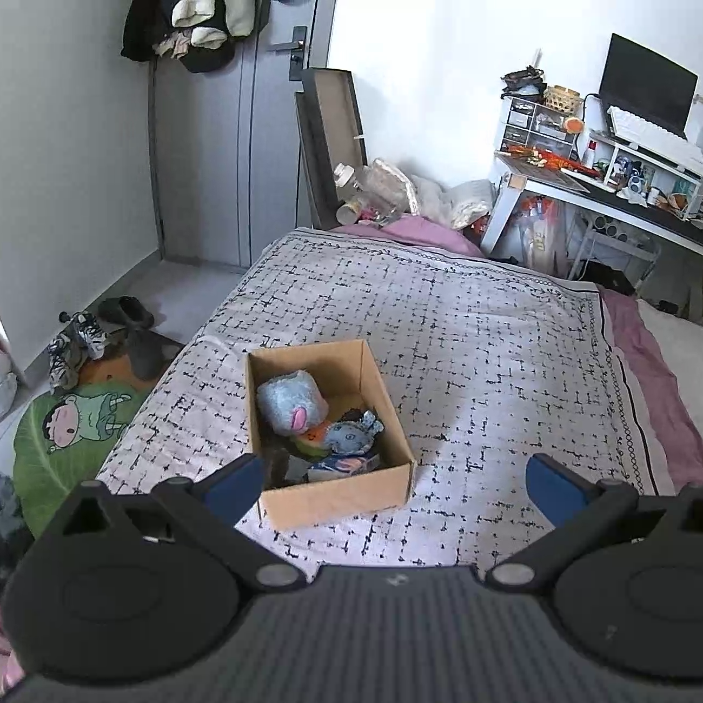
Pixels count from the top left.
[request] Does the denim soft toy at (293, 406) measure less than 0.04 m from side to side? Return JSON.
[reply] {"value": false}
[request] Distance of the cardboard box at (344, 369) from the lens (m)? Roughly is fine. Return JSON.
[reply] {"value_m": 0.54}
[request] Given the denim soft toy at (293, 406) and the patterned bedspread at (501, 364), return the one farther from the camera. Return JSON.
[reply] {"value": "patterned bedspread"}
